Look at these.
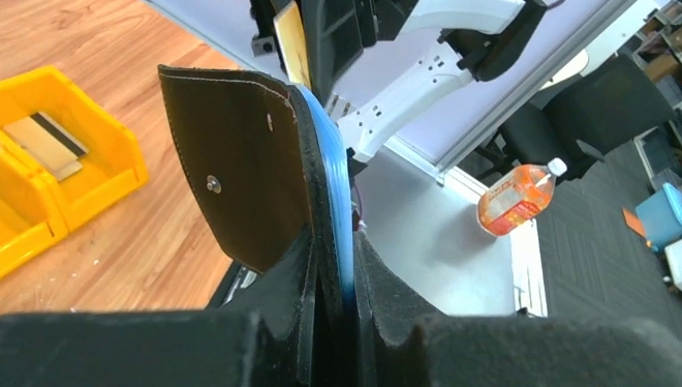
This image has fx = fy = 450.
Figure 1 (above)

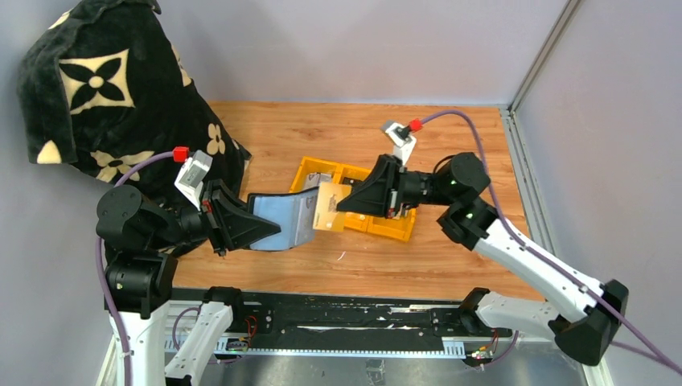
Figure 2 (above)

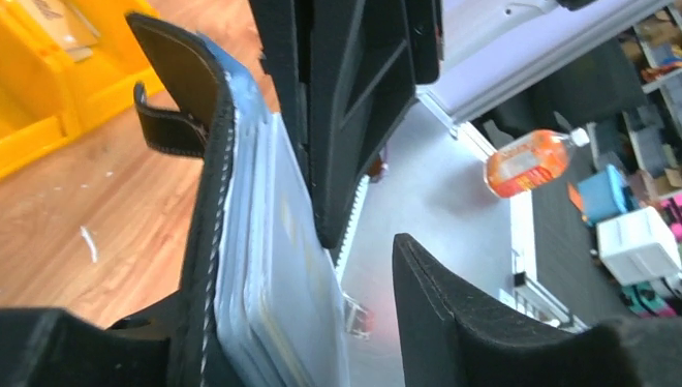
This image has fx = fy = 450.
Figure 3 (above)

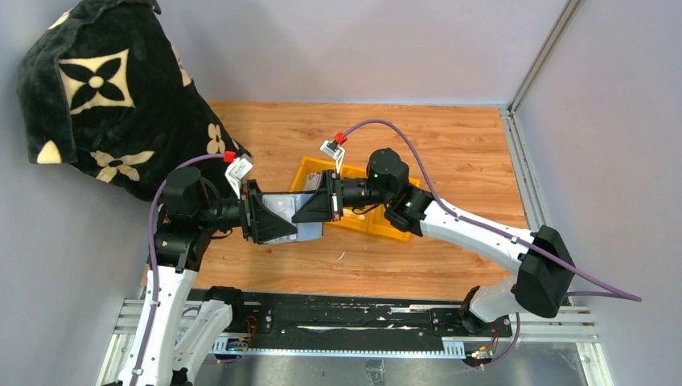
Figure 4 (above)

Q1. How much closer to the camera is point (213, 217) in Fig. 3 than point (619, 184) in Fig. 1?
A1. 3.98 m.

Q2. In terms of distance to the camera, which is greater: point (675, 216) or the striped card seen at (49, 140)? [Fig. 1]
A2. Point (675, 216).

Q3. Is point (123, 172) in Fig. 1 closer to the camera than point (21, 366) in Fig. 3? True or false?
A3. False.

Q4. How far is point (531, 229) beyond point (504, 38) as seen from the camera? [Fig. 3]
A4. Approx. 0.20 m.

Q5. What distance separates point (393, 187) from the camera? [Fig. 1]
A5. Approx. 0.90 m.

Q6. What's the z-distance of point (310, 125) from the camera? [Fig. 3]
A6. Approx. 0.13 m.

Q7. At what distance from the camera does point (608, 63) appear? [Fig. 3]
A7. Approx. 2.40 m.

